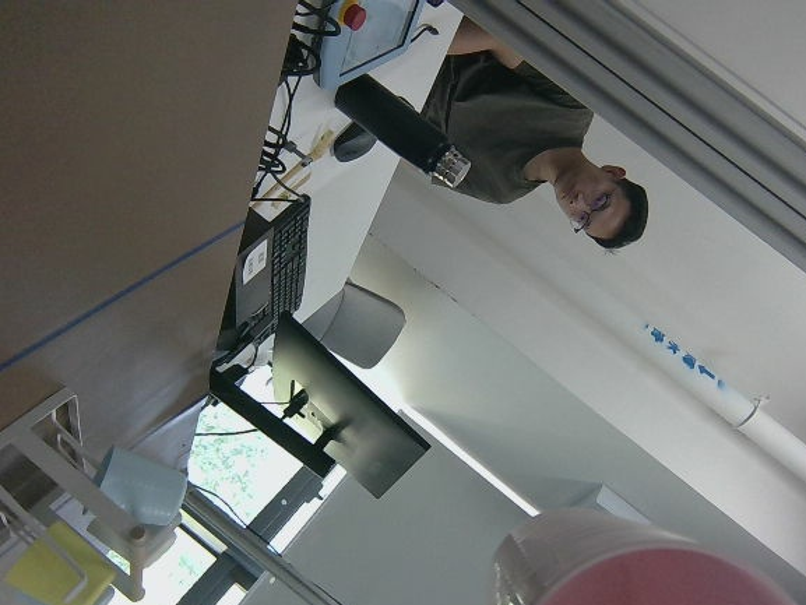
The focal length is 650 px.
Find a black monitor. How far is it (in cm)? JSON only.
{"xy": [368, 439], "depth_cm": 113.3}
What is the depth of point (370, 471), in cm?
126.1
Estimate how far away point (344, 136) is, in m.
1.106
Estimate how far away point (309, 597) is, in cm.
129.3
